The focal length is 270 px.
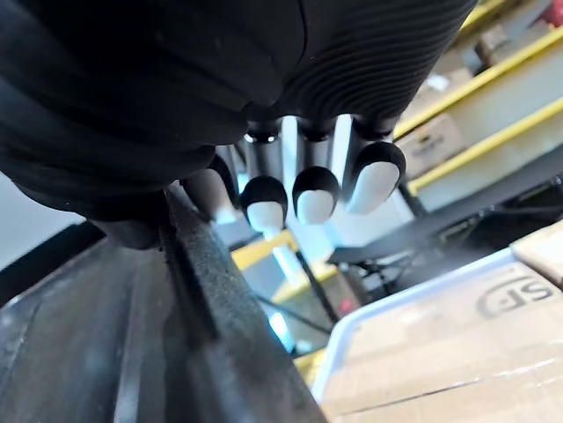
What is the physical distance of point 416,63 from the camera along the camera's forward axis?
0.07 meters

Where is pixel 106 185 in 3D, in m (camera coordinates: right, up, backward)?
(-0.041, 0.009, -0.065)

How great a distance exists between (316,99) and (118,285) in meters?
0.11

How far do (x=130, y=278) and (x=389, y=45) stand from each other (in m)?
0.12

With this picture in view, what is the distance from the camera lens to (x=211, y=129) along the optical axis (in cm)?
6.3

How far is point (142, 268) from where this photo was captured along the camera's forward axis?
0.11 metres

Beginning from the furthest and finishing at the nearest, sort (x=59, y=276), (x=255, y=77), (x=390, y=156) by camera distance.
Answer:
(x=59, y=276)
(x=390, y=156)
(x=255, y=77)

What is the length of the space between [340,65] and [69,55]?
0.197 feet

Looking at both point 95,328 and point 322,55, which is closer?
point 322,55

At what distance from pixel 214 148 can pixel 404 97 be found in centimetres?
5.9

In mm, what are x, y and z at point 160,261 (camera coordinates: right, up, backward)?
(-48, -16, -110)

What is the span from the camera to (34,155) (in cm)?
5.5

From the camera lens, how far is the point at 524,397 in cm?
17.3

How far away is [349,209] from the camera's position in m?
0.12

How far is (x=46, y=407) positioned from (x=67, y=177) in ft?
0.30

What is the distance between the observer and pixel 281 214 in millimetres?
115

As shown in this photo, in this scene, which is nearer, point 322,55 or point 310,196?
point 322,55

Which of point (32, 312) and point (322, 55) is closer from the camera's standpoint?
point (322, 55)

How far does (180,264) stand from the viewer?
0.289 ft

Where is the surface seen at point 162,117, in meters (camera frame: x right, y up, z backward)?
(-0.023, 0.021, -0.053)

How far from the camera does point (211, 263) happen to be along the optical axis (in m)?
0.10

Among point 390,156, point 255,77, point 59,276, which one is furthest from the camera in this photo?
point 59,276

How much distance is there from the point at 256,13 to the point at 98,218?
68mm
